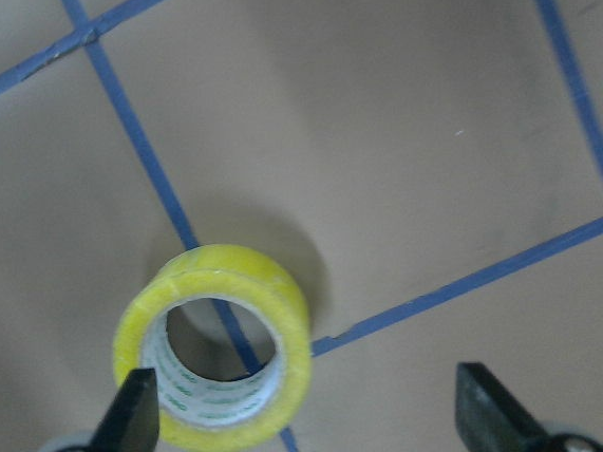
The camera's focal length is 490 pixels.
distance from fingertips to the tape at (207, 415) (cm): 15.4
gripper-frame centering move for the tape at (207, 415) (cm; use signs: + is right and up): -4.7, -8.4
